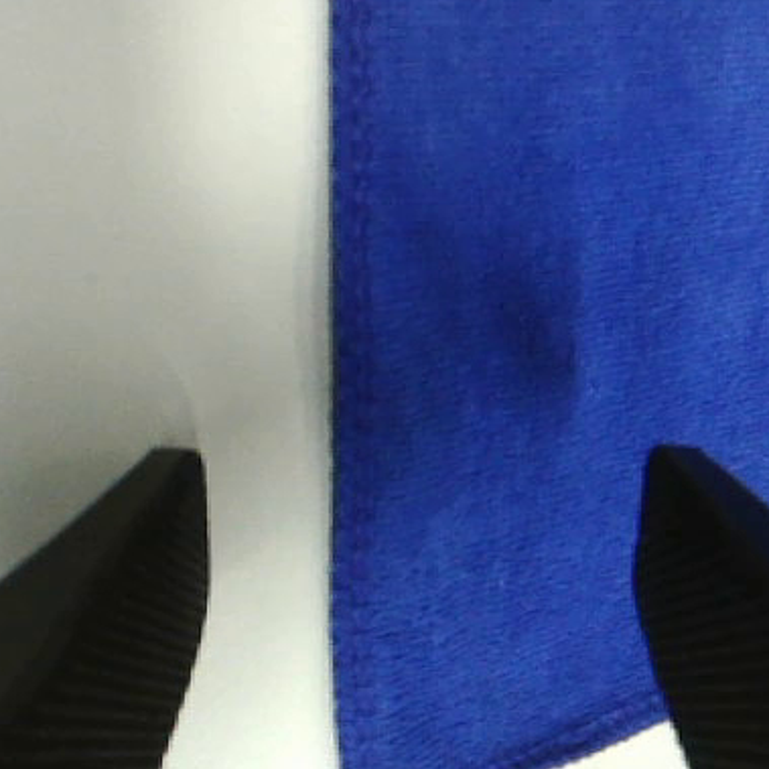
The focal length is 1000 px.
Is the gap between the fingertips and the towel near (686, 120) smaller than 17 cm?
yes

